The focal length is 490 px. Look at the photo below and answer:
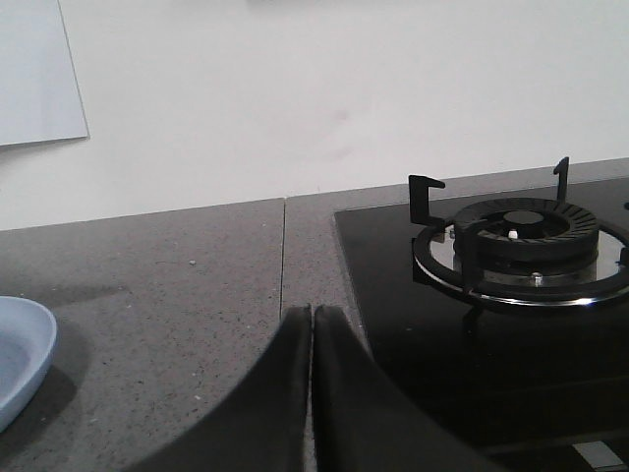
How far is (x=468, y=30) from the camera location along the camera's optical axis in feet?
1.985

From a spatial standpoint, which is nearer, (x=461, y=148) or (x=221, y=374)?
(x=221, y=374)

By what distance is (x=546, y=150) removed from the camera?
0.657m

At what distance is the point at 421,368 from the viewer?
28.1 centimetres

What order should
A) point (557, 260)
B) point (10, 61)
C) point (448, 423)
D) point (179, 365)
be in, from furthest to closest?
point (10, 61) > point (557, 260) > point (179, 365) > point (448, 423)

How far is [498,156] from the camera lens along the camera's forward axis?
2.157 feet

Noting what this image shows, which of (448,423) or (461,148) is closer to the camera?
(448,423)

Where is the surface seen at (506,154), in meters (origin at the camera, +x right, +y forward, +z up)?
(0.252, 0.657, 0.088)

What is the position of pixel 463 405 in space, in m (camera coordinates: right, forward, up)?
(0.074, 0.251, -0.094)

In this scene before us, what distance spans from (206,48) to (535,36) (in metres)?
0.404

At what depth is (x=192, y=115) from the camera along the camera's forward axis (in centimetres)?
62.7

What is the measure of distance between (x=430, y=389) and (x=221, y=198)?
1.512 ft

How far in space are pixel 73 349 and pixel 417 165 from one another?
0.465m

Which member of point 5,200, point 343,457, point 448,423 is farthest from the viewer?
point 5,200

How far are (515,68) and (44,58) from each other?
578mm

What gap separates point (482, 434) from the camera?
0.232 m

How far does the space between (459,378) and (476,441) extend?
0.150 ft

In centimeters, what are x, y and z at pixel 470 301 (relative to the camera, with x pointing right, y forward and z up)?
(10.8, 34.8, -5.7)

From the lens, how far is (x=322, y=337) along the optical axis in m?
0.099

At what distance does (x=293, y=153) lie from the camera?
0.646 m

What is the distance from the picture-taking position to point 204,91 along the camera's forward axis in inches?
24.32

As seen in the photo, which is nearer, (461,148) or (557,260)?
(557,260)

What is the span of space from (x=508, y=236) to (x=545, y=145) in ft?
1.061
